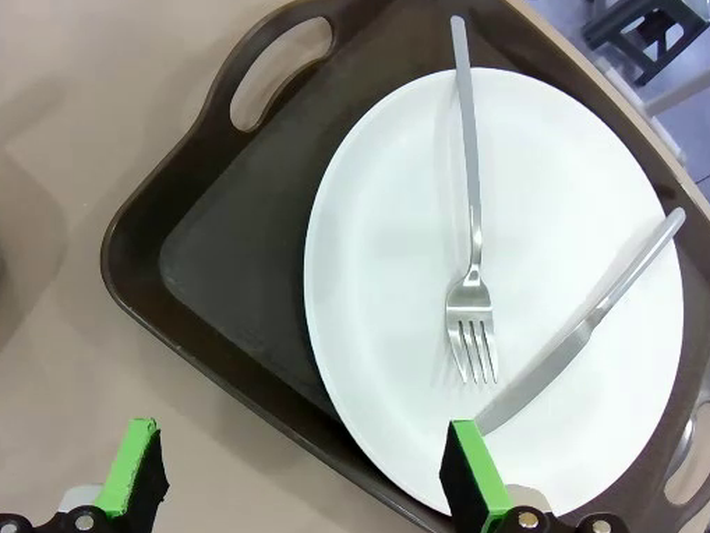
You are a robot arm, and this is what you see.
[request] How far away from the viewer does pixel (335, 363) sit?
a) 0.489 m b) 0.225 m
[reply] b
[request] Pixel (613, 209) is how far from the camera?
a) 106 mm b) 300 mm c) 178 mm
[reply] b
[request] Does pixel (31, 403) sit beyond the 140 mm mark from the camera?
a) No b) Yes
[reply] b
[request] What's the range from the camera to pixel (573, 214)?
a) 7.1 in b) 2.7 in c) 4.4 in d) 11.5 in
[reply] d
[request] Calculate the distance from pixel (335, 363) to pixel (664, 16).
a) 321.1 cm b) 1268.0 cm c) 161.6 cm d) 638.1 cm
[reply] c
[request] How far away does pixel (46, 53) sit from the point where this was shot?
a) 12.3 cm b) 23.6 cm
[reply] b
